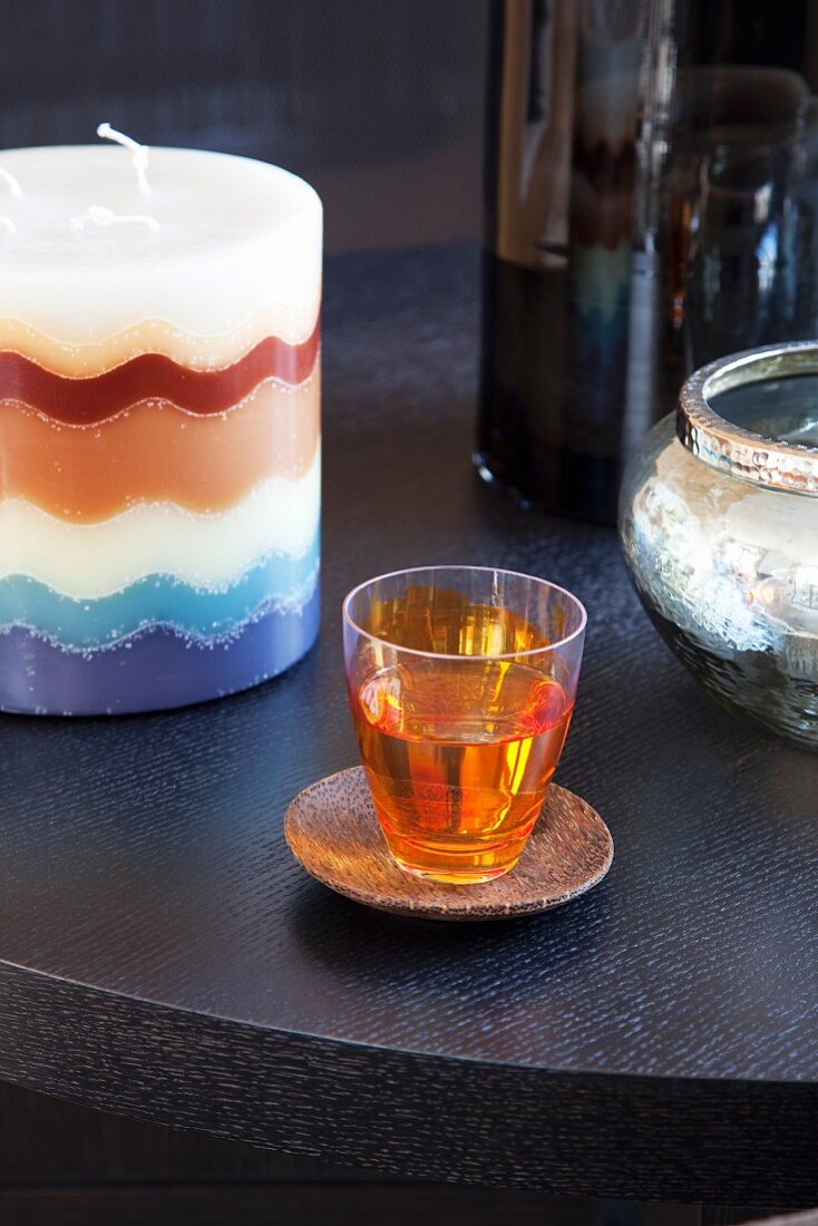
How wide should I open the fingers to get around the drinking glass? (in millimeters) Number only. 70
Quick one: the drinking glass or the glass rim at pixel (461, 657), which is bigger? drinking glass
The round wooden coaster length? (in millimeters) Number only. 103
please estimate depth for the glass rim at pixel (461, 657)
(in millimeters) Number only. 811
what's the real distance the candle wick at pixel (110, 219) to the round wooden coaster at pixel (386, 886)
(in millimeters) Number only. 269
What is the longest dimension of the candle wick at pixel (110, 219)? (in millimeters) Number only. 31
